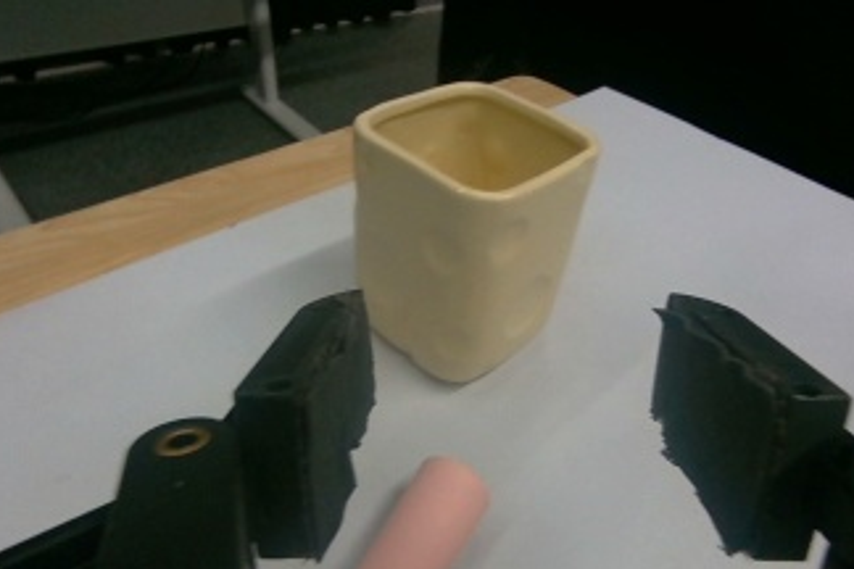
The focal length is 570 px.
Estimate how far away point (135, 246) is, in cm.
35.0
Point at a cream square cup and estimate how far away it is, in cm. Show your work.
Location: (475, 164)
Endpoints: (411, 359), (491, 88)
Span in the image = √((491 - 411)² + (359 - 88)²) = 283 px
Physical span ≈ 13.1 cm
Depth = focal length × physical span / span in the image = 570 × 13.1 / 283 = 26.4 cm
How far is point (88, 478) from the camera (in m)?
0.224
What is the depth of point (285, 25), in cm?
210.2
